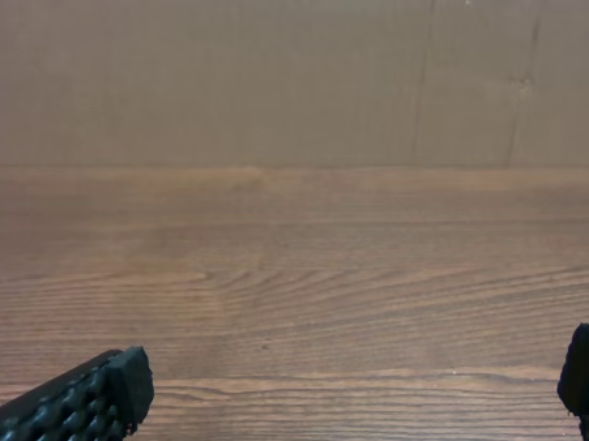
> depth from camera for the cardboard wall near (341,72)
(Unit: metres)
0.560m.
> depth from camera for the surface at (126,150)
(Unit: metres)
0.630m.
> depth from camera for the surface at (525,274)
(Unit: metres)
0.385m.
> depth from camera for the surface at (512,407)
(Unit: metres)
0.267m.
> depth from camera for the surface at (302,359)
(Unit: metres)
0.314m.
> depth from camera for the surface at (148,315)
(Unit: metres)
0.367m.
